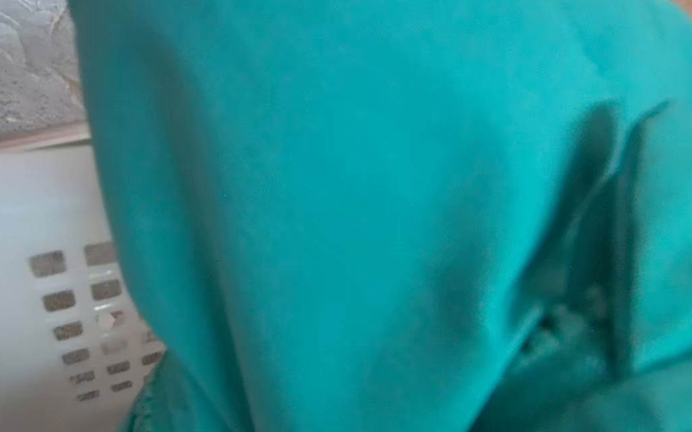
Q1. From this vantage point, how far off is the teal jacket at column 340, row 151?
A1. About 2 inches.

Q2. Estimate the distance between the camera and the spot at column 579, row 363.
A2. Looks like 2 inches.

Q3. Please tell me the depth of the spot at column 471, row 211 as seen from the camera.
A3. 2 inches.

Q4. What distance separates the spot at column 19, row 130 from the camera?
A4. About 7 inches from the camera.

Q5. Of the spot at column 24, row 220 and the spot at column 470, row 17, is the latter farther from the camera? True or false?
A5. false

Q6. Please report the distance between the lens and the spot at column 352, row 187.
A6. About 2 inches.

